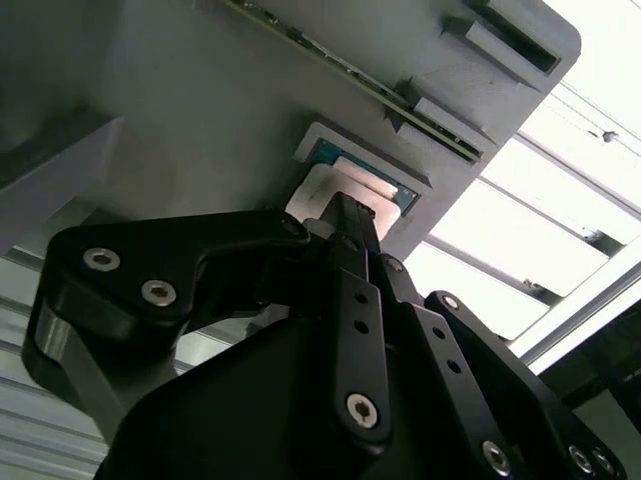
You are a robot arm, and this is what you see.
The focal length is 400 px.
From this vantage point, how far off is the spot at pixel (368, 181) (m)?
0.161

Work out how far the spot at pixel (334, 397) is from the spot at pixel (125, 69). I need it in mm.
147

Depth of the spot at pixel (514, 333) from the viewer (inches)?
9.1

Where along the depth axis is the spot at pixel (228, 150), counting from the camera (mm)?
168

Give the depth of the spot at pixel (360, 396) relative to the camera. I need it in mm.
67

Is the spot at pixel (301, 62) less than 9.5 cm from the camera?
No

